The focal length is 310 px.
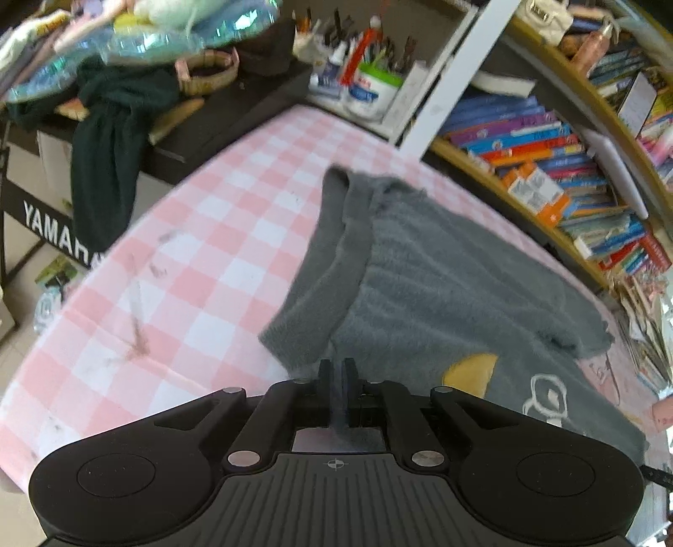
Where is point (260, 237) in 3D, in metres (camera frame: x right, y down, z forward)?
(-0.059, -0.041, 0.239)

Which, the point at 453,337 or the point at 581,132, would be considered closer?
the point at 453,337

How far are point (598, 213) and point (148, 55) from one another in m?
0.866

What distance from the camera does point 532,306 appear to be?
30.6 centimetres

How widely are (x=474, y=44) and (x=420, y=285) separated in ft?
1.335

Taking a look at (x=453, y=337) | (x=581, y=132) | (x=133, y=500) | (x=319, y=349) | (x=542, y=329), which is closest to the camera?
(x=133, y=500)

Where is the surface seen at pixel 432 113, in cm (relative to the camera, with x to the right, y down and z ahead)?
(15.6, -28.9, 43.8)

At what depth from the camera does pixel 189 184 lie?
0.796 feet

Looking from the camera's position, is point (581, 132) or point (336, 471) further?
point (581, 132)

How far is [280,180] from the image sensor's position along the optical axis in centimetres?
29.7

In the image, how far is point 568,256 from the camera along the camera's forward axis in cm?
58.8

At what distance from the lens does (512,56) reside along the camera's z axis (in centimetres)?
41.5

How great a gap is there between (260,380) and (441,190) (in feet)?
1.349

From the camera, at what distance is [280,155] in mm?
328

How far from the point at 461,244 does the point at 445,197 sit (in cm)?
15.5

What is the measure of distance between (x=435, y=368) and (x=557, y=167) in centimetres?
58.2

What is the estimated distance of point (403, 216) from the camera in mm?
303

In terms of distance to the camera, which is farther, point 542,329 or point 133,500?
point 542,329

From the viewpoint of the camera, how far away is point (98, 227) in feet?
0.901

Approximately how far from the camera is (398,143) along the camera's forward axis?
21.57 inches

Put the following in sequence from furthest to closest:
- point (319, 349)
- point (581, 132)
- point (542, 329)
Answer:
point (581, 132) > point (542, 329) > point (319, 349)

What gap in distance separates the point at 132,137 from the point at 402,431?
1.037 ft

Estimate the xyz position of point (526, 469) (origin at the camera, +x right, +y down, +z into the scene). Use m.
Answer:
(0.040, 0.037, 0.049)
